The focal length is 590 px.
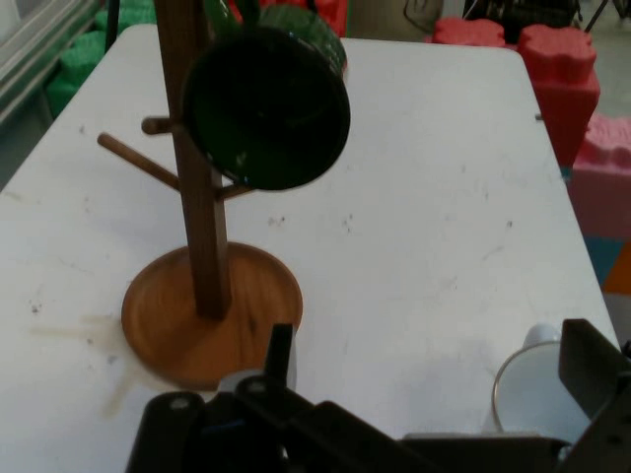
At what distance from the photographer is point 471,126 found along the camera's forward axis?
0.740 meters

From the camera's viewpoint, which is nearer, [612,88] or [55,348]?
[55,348]

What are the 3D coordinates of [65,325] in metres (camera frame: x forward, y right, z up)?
(0.502, -0.209, -0.075)

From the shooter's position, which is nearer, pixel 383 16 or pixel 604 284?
pixel 604 284

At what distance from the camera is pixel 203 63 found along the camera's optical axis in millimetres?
304

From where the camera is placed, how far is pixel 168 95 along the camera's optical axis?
0.346m

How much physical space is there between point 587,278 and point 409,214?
17.6 cm

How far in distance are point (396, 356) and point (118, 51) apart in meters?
0.635

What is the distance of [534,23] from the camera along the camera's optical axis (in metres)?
2.089

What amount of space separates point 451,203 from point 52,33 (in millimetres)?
738

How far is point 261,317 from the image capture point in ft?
1.626

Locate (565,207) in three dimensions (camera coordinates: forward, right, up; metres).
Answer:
(0.628, 0.261, 0.030)

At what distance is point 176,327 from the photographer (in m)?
0.483

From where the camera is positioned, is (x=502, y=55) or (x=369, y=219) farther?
(x=502, y=55)

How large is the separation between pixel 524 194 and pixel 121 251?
0.418 m

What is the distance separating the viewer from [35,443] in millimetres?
425

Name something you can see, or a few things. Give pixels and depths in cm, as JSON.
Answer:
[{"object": "white mug", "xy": [536, 394], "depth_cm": 39.9}, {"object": "mug tree", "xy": [202, 247], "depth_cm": 43.4}, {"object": "green mug", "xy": [269, 102], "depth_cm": 37.8}]

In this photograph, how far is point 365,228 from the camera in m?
0.600
